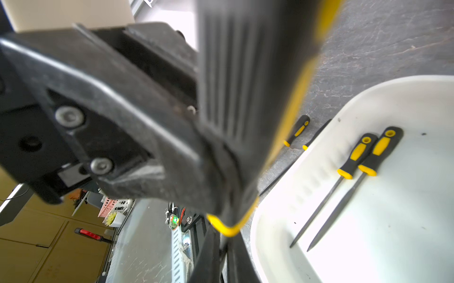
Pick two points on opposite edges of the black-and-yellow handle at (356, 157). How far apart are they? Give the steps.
Real size ≈ 6.2 cm
Opposite edges: (343, 176), (373, 134)
Apparent size = √((373 − 343)² + (176 − 134)²) = 52 px
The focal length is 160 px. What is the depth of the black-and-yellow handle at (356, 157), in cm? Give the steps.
Depth = focal length × real size ÷ apparent size = 160 × 6.2 ÷ 52 = 19.1 cm
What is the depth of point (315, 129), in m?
0.28
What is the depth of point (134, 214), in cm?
67.9
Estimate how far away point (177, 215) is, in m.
0.42
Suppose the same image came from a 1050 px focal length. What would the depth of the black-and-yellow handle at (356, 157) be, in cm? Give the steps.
Depth = focal length × real size ÷ apparent size = 1050 × 6.2 ÷ 52 = 125.2 cm
